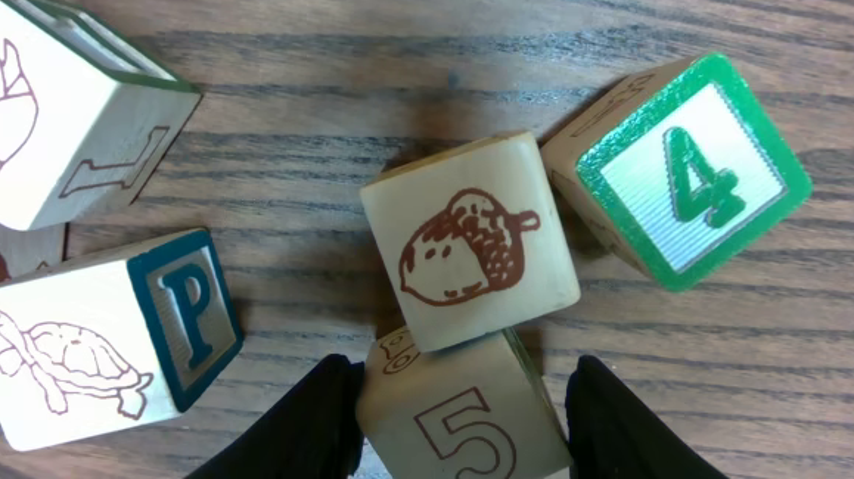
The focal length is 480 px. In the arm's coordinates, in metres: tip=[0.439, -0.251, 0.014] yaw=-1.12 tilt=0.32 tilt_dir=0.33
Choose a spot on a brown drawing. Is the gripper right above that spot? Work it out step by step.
Brown drawing: at (75, 366)
Going straight down, the gripper lands at: (445, 384)
Gap right in the picture ≈ -0.063 m
Gap up in the picture ≈ 0.009 m
Picture right, in the arm's axes = (cos(yaw), sin(yaw)) = (cos(-1.12), sin(-1.12)) = (0.436, -0.900)
Picture up, in the arm's axes = (-sin(yaw), cos(yaw)) = (0.900, 0.436)
Move = gap right × picture right + gap up × picture up = -0.063 × (0.436, -0.900) + 0.009 × (0.900, 0.436) = (-0.019, 0.061) m
Target = tip + move = (0.439, -0.251) + (-0.019, 0.061) = (0.420, -0.190) m
Distance to move = √((-0.019)² + 0.061²) = 0.064 m
Lined up (within 0.02 m)? 0.064 ≥ 0.02, so no
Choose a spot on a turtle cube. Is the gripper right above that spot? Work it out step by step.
Turtle cube: at (109, 333)
Going straight down, the gripper lands at: (445, 384)
Gap right in the picture ≈ -0.057 m
Gap up in the picture ≈ 0.015 m
Picture right, in the arm's axes = (cos(yaw), sin(yaw)) = (cos(-1.12), sin(-1.12)) = (0.436, -0.900)
Picture up, in the arm's axes = (-sin(yaw), cos(yaw)) = (0.900, 0.436)
Move = gap right × picture right + gap up × picture up = -0.057 × (0.436, -0.900) + 0.015 × (0.900, 0.436) = (-0.011, 0.058) m
Target = tip + move = (0.439, -0.251) + (-0.011, 0.058) = (0.428, -0.193) m
Distance to move = √((-0.011)² + 0.058²) = 0.059 m
Lined up (within 0.02 m)? 0.059 ≥ 0.02, so no
